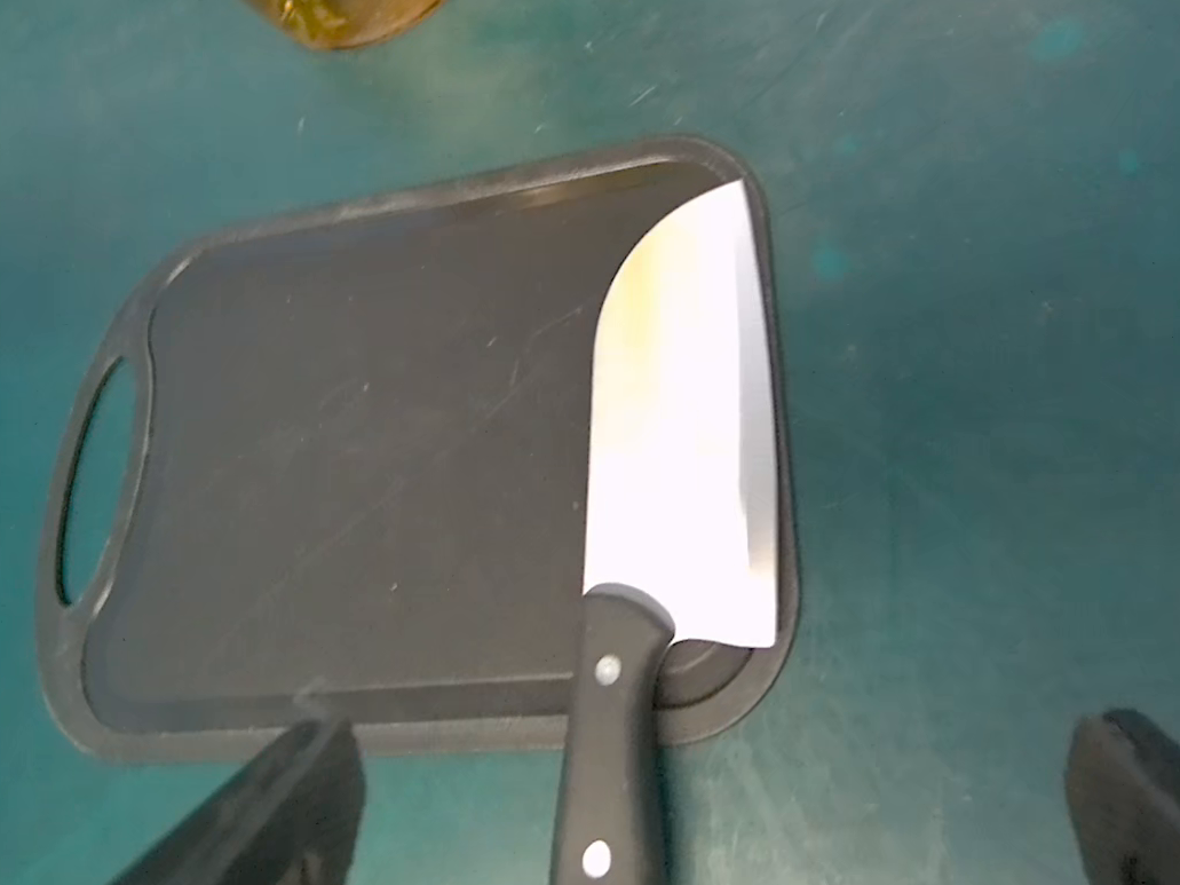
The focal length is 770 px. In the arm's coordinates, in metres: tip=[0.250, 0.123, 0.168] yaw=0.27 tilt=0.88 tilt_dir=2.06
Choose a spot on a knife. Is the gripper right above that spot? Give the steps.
Knife: pixel (686, 513)
Going straight down, the gripper lands at: (826, 728)
Offset right in the picture ≈ -0.044 m
Offset up in the picture ≈ 0.063 m
Picture right, in the arm's axes = (cos(yaw), sin(yaw)) = (cos(0.27), sin(0.27)) = (0.964, 0.267)
Picture up, in the arm's axes = (-sin(yaw), cos(yaw)) = (-0.267, 0.964)
Move = offset right · picture right + offset up · picture up = -0.044 · (0.964, 0.267) + 0.063 · (-0.267, 0.964) = (-0.059, 0.049) m
Target = tip + move = (0.250, 0.123) + (-0.059, 0.049) = (0.191, 0.172) m
Length of the move = √((-0.059)² + 0.049²) = 0.077 m
Lined up (within 0.02 m)? 0.077 ≥ 0.02, so no
